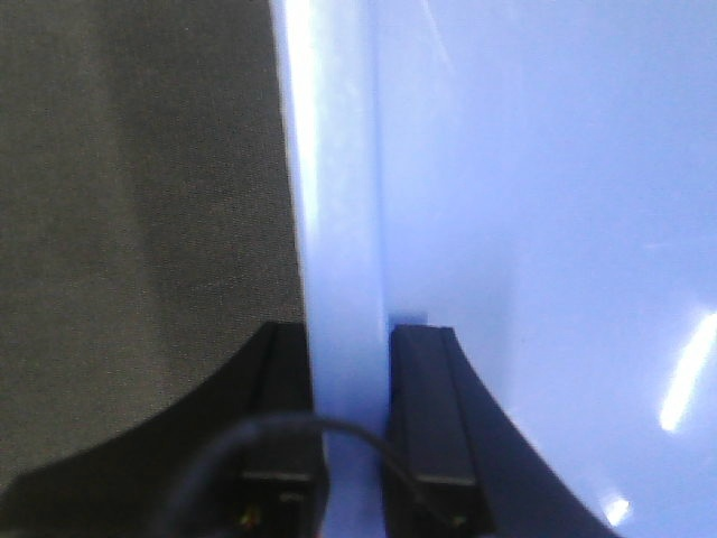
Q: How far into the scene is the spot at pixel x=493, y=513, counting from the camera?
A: The distance between the camera and the spot at pixel x=493, y=513 comes out to 61 mm.
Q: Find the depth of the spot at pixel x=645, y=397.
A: The z-distance from the camera to the spot at pixel x=645, y=397 is 157 mm.
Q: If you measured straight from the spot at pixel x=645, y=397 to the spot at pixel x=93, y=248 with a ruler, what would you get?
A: distance from the spot at pixel x=645, y=397 to the spot at pixel x=93, y=248 is roughly 264 mm
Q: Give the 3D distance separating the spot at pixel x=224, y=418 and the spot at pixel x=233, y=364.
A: The segment joining the spot at pixel x=224, y=418 and the spot at pixel x=233, y=364 has a length of 18 mm.
